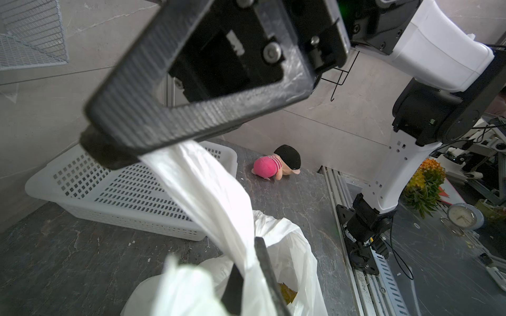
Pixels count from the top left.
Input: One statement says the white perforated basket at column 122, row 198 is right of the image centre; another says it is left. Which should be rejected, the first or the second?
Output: the first
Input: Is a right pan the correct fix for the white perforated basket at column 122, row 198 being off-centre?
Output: no
